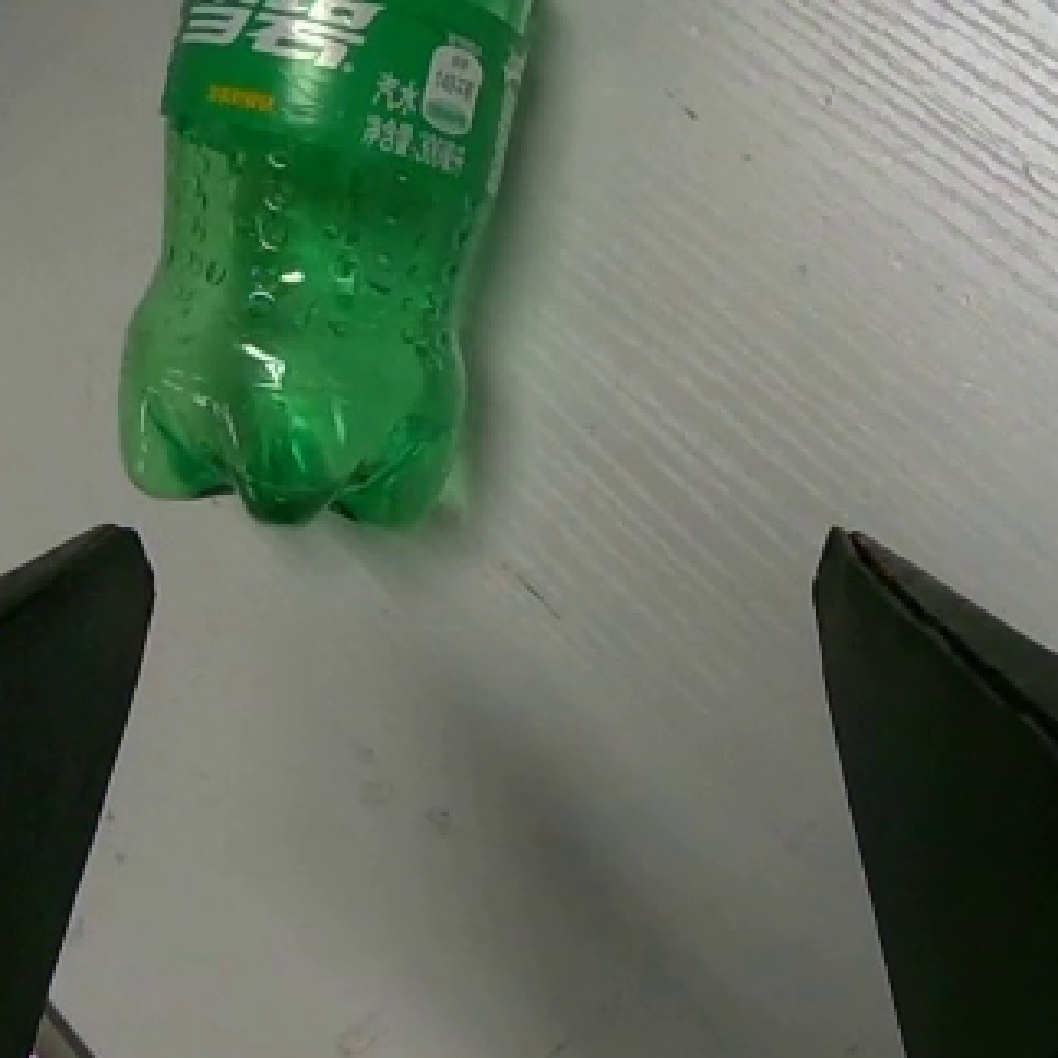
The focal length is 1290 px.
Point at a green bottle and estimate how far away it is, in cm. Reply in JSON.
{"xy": [322, 106], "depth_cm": 20.7}
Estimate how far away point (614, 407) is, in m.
0.249
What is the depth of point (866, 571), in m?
0.133
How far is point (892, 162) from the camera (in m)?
0.230
